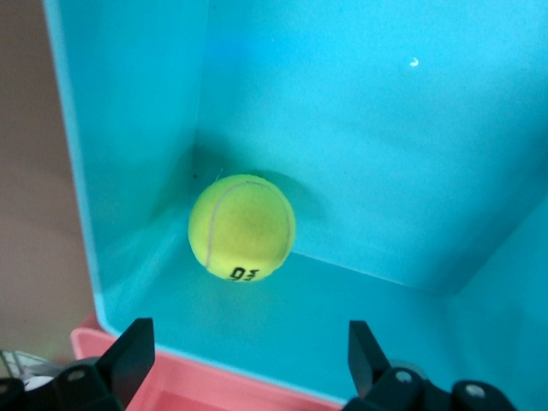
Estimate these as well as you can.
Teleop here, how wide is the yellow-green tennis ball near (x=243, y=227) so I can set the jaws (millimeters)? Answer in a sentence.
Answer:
The real width of the yellow-green tennis ball near (x=243, y=227) is roughly 65 millimeters.
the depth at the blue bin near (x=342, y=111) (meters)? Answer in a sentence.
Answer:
In this image, the depth of the blue bin near (x=342, y=111) is roughly 0.188 meters.
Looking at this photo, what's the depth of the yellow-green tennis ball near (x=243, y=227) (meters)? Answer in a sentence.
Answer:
The distance between the lens and the yellow-green tennis ball near (x=243, y=227) is 0.188 meters.
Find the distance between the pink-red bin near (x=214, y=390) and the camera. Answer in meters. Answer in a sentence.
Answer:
The camera sees the pink-red bin near (x=214, y=390) at a depth of 0.422 meters.
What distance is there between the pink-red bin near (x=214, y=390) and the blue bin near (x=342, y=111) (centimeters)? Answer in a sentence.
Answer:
From the pink-red bin near (x=214, y=390) to the blue bin near (x=342, y=111) it is 39.0 centimeters.
